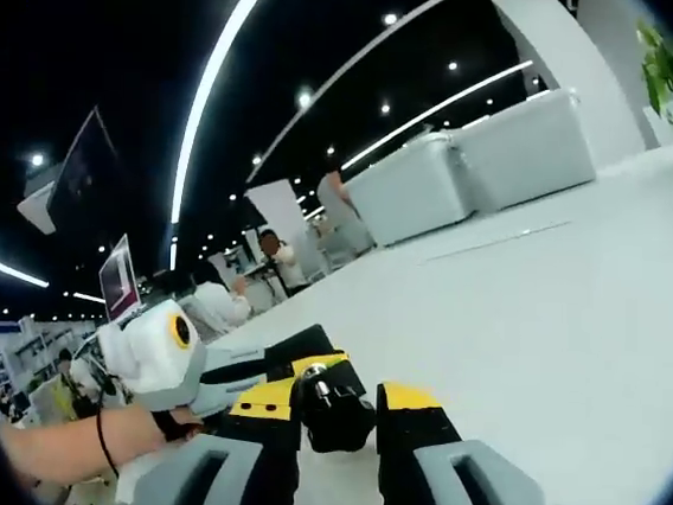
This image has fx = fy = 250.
For this image, determine the depth of the screw knob located at (332, 413). Answer in metres. Use a full sentence.
=> The picture puts the screw knob located at (332, 413) at a depth of 0.089 m.
What's the length of the vector from pixel (181, 183) to the screw knob located at (332, 413) (metres)? Use a full sentence.
=> The actual distance between pixel (181, 183) and the screw knob located at (332, 413) is close to 3.873 m.
Can you tell how far pixel (447, 424) is from the camera (metres)? Use a full sentence.
=> The distance between the lens and pixel (447, 424) is 0.062 m.
Which is the more faraway one, pixel (251, 385) or pixel (224, 133)? Use a full sentence.
=> Checking pixel (251, 385) against pixel (224, 133), the farther from the camera turns out to be pixel (224, 133).
Could you check which is nearer to the camera, pixel (181, 183) or pixel (470, 149)? Use a full sentence.
=> Between pixel (181, 183) and pixel (470, 149), the one closer to the camera is pixel (470, 149).
